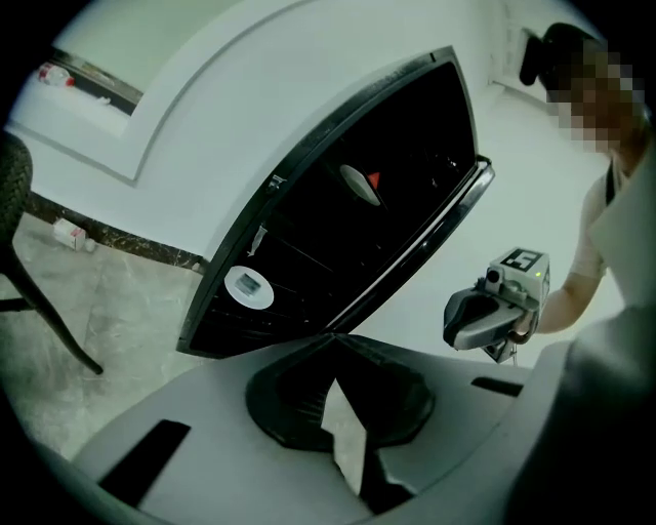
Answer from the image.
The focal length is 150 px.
camera proximity the point at 195,309 vs the point at 264,298 = the point at 195,309
the point at 288,143 camera distance = 405 millimeters
front-most of the point at 252,295, the point at 217,278 = the point at 217,278
the point at 193,287 camera range = 503 millimeters
the point at 193,287 distance from the point at 264,298 = 384 millimeters
estimated depth of the point at 443,224 = 364 millimeters
straight-line distance the point at 195,309 to the point at 252,295 = 150 millimeters
